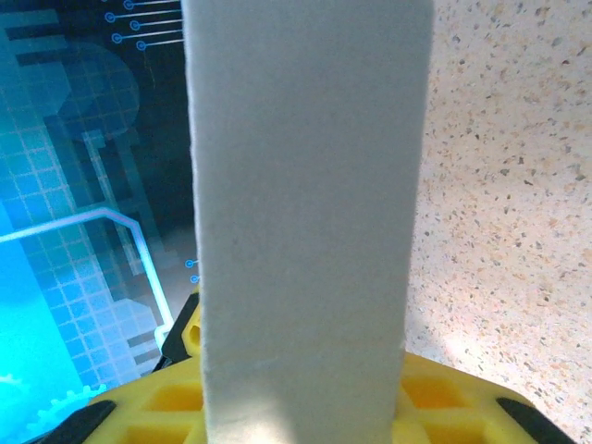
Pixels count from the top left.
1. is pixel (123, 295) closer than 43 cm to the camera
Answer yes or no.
no
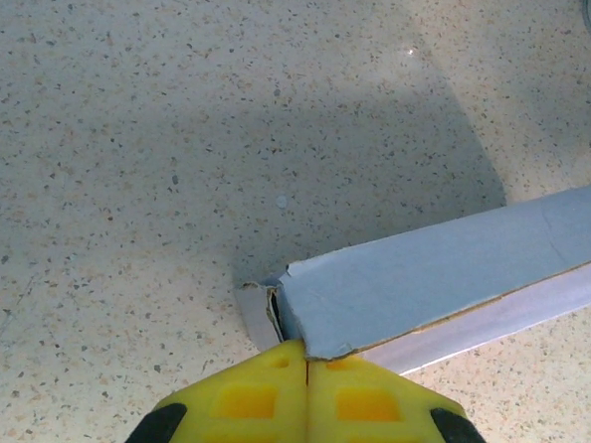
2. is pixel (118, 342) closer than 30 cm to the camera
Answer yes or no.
yes
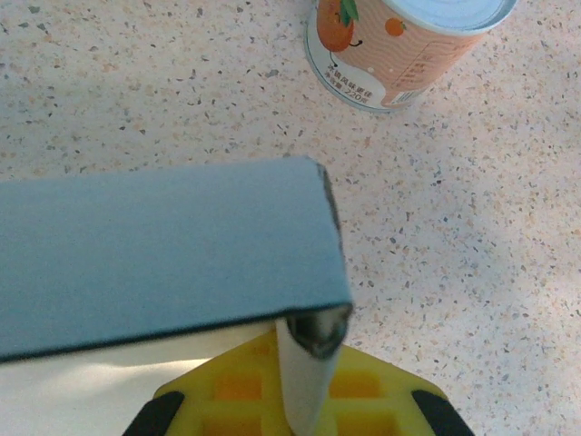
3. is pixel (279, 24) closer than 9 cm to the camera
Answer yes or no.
no
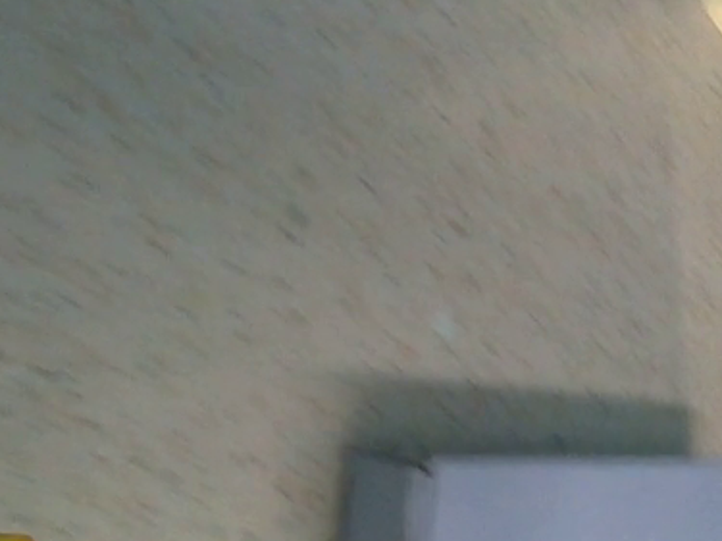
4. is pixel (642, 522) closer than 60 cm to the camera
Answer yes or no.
yes
